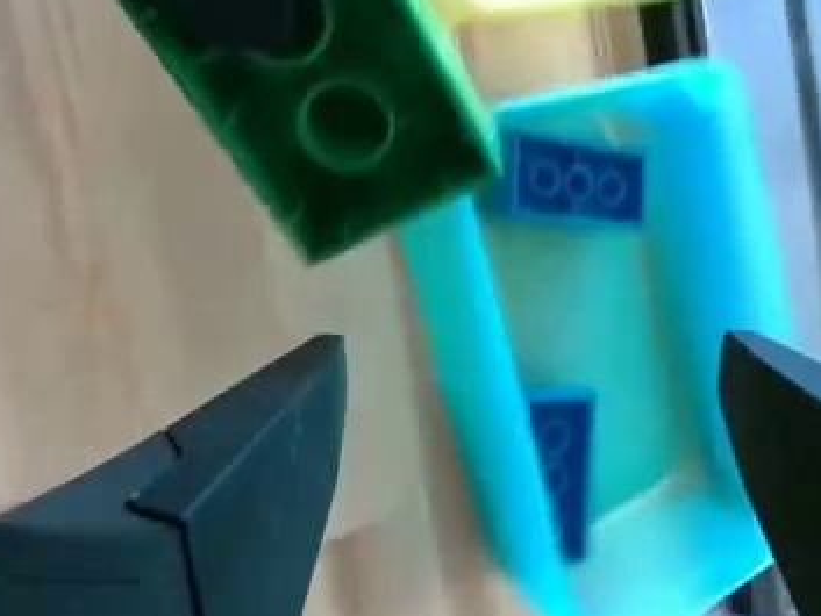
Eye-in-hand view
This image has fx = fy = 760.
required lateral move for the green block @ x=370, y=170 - left
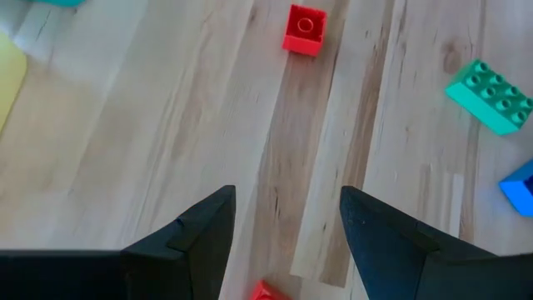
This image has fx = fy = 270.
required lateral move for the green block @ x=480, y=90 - right
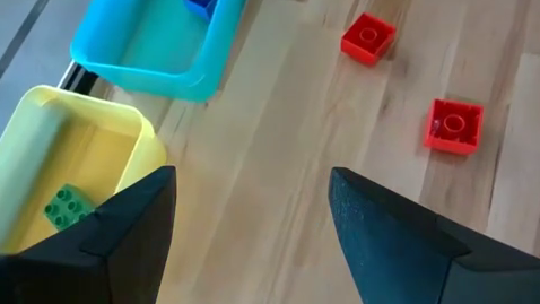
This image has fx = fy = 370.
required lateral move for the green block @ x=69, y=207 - left
